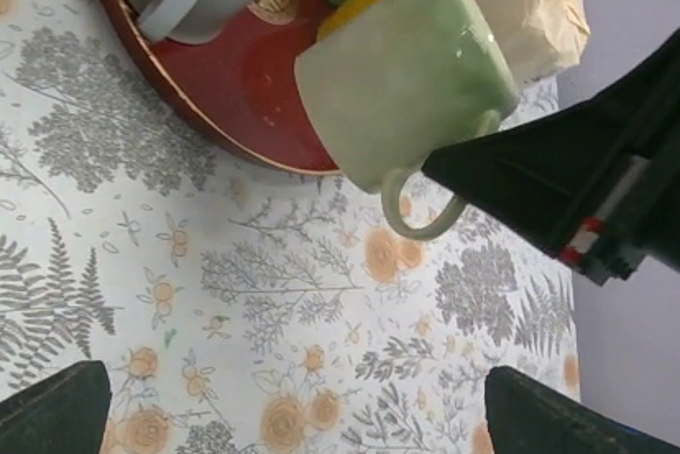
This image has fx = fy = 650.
If the handle seen at (166, 13) should be pushed toward the mug seen at (409, 81), do the fingers go on its right or left side in the camera image?
Answer:
left
Starting above the handle seen at (166, 13), does the gripper need to move right in the image to reach the mug seen at (409, 81)?
Answer:
yes
